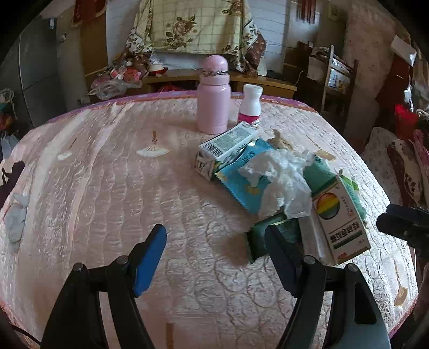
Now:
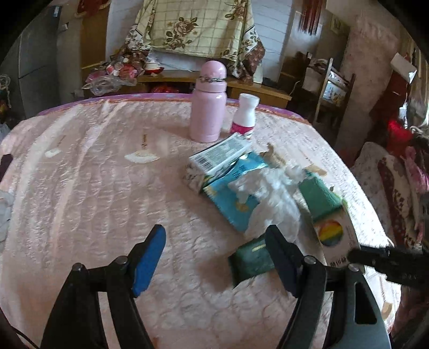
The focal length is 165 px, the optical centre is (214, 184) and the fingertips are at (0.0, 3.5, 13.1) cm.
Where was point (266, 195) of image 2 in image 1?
[276, 174]
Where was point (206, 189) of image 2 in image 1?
[217, 175]
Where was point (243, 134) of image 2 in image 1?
[250, 123]
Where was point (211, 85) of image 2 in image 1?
[215, 78]
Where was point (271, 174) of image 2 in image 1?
[277, 154]
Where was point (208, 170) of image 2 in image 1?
[218, 156]
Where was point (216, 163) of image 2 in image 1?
[225, 150]
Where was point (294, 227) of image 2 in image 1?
[307, 203]
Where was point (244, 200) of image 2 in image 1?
[255, 184]
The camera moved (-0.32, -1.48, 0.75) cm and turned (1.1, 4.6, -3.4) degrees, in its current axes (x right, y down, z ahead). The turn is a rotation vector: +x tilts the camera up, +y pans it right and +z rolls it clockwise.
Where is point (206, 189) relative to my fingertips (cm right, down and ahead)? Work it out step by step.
Match in image 1: (217, 175)
Lens distortion: small
Corrected for the turn = (217, 175) rotated by (-1.1, -4.6, 3.4) degrees = (204, 178)
Parallax in y = 178 - 189 = -11 px
Pixels from centre = 178 - 184 = -6 px
Depth = (focal length * move down - pixels from centre * move ahead) / parallax = (165 * (-1.48) - (-6) * 0.75) / (-11) = (-244.2 - (-4.5)) / (-11) = -239.7 / (-11) = 21.8 cm
Right of the camera = (x - centre x) * depth / focal length = (206 - 214) * 21.8 / 165 = -1.1 cm
Down from the camera = (y - centre y) * depth / focal length = (189 - 184) * 21.8 / 165 = 0.7 cm
Offset = (right, down, depth) - fingertips = (-1.1, 0.7, 21.8) - (0.0, 3.5, 13.1) = (-1.1, -2.8, 8.7) cm
Between the fingers? no
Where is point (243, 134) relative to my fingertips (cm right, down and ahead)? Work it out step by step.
Match in image 1: (250, 123)
Lens distortion: small
Corrected for the turn = (250, 123) rotated by (-1.1, -4.6, 3.4) degrees = (240, 129)
Parallax in y = 129 - 134 = -5 px, too small to triangulate
Depth ~ 33.7 cm
Right of the camera ~ 6.3 cm
Down from the camera ~ -10.7 cm
Offset = (right, down, depth) - fingertips = (6.3, -10.7, 33.7) - (0.0, 3.5, 13.1) = (6.3, -14.2, 20.6) cm
Between the fingers? no
